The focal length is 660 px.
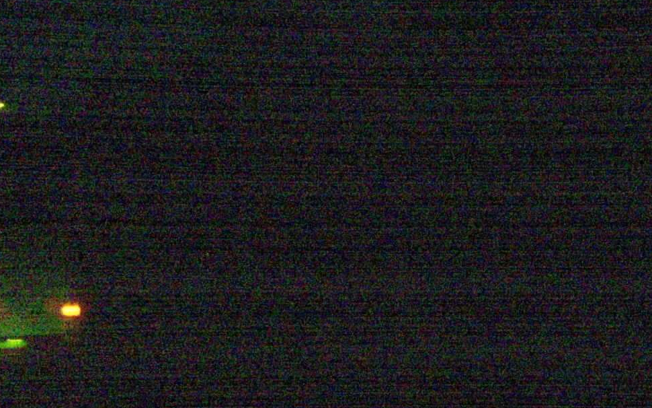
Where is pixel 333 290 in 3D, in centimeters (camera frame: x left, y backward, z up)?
(-26, -2226, -278)

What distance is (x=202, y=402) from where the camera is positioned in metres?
9.73

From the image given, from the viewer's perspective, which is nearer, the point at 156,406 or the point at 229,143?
the point at 156,406

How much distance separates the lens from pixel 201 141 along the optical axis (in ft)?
116

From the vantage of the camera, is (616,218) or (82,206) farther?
(82,206)

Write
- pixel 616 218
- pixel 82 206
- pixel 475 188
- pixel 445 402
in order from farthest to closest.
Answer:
pixel 82 206 > pixel 475 188 > pixel 616 218 > pixel 445 402

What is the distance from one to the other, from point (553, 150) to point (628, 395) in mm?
11732

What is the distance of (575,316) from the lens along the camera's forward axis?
15.7 meters

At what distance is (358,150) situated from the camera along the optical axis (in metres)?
27.8

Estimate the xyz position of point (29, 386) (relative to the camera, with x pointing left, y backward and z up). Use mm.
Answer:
(5005, -12118, -3032)

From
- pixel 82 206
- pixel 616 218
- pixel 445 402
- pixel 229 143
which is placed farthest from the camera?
pixel 229 143

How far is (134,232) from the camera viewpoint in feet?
96.2

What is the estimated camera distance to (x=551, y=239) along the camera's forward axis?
60.1 feet

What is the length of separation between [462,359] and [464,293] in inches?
238

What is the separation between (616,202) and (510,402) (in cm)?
990

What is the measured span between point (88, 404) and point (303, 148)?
19.4 m

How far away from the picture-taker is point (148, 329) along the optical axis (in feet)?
74.3

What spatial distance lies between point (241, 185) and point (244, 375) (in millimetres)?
16203

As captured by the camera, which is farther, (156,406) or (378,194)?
(378,194)

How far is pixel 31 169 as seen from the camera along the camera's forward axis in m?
54.1

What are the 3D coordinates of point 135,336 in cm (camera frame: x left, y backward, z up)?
(544, -2020, -376)

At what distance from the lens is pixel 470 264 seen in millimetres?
20768

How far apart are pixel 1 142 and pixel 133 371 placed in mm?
51431
